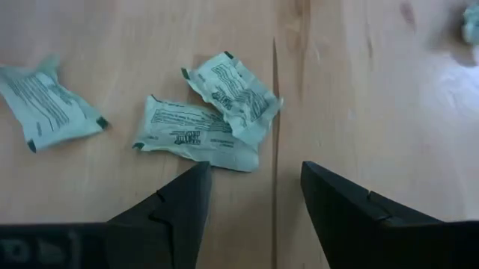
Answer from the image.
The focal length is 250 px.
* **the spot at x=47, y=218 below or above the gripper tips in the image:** Below
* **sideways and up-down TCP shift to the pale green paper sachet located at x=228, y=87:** Left by 1.5 centimeters; up by 3.5 centimeters
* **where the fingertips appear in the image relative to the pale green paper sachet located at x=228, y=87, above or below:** Below
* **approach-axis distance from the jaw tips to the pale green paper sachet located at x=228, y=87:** 2.5 centimeters
